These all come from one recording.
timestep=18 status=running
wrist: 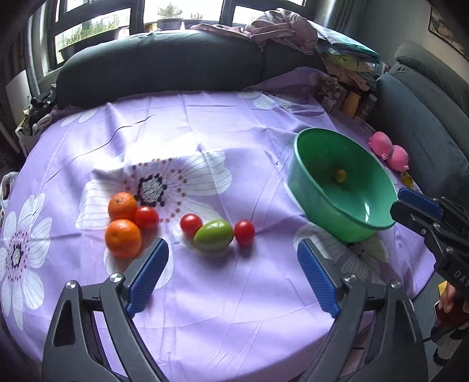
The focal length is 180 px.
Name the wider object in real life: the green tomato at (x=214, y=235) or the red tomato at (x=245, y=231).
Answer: the green tomato
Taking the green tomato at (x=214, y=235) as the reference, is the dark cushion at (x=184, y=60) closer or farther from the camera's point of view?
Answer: farther
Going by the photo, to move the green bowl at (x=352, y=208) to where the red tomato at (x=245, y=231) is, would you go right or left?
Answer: left
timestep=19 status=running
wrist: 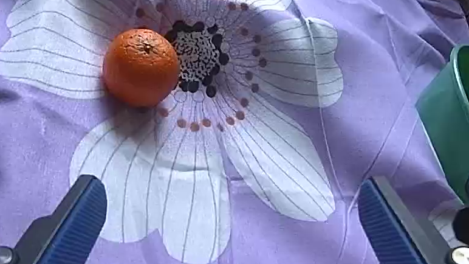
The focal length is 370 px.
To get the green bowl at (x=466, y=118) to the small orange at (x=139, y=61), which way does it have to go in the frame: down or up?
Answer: up
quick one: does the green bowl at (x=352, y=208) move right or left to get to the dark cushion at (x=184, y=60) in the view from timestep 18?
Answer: left
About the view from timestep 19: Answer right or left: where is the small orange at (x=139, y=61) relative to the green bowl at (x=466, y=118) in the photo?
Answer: left
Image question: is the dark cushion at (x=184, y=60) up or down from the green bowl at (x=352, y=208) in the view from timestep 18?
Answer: up
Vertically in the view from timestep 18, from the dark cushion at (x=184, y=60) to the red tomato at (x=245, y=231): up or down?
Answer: down
